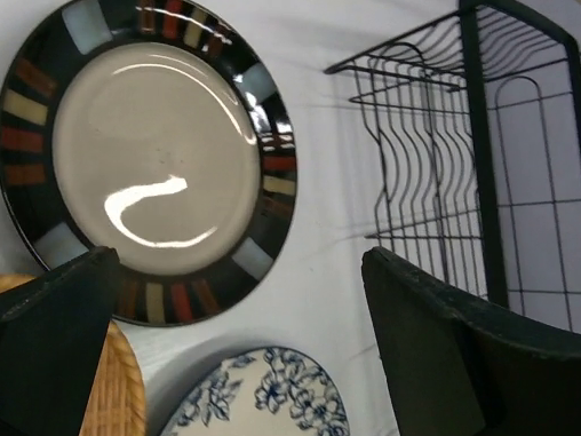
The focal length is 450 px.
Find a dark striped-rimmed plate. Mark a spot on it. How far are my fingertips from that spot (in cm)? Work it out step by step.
Where the fingertips would meet: pixel (240, 252), depth ≈ 14.9 cm
Dark striped-rimmed plate: pixel (145, 140), depth ≈ 30.7 cm
Ahead = object depth - fingertip depth = 30.7 - 14.9 = 15.8 cm
Right of the fingertips ≈ -7.1 cm
Down from the fingertips ≈ -6.0 cm
Straight-line distance = √(ahead² + right² + down²) = √(15.8² + (-7.1)² + (-6.0)²) = 18.3 cm
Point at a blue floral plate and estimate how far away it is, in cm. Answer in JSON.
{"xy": [265, 413], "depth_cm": 35.2}
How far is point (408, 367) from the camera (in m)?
0.10
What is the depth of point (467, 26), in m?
0.33
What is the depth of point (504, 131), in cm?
70.9
